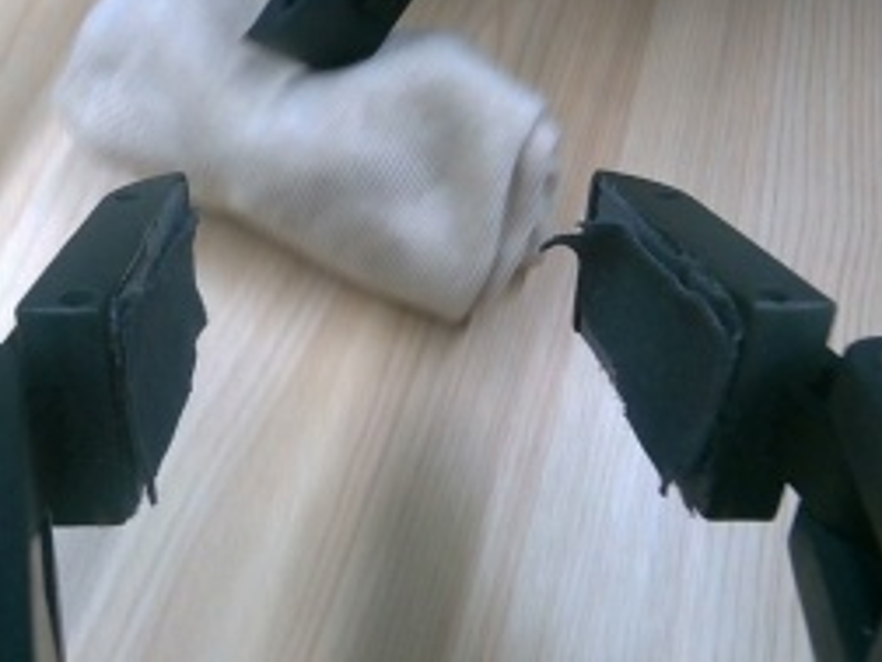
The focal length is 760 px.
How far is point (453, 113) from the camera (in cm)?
14.0
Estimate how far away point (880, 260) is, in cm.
15.7
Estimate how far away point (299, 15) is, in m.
0.143
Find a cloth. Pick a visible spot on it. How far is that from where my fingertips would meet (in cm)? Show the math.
Where the fingertips would meet: pixel (404, 255), depth ≈ 11.2 cm
Cloth: pixel (379, 162), depth ≈ 14.2 cm
Ahead = object depth − fingertip depth = 14.2 − 11.2 = 3.0 cm
Right of the fingertips ≈ -0.2 cm
Down from the fingertips ≈ -1.7 cm
Distance = √(ahead² + right² + down²) = √(3.0² + (-0.2)² + (-1.7)²) = 3.5 cm
